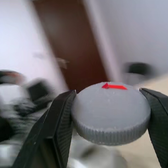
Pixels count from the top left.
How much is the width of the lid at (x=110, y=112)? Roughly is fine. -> around 5cm
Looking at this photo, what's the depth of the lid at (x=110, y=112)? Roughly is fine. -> around 8cm
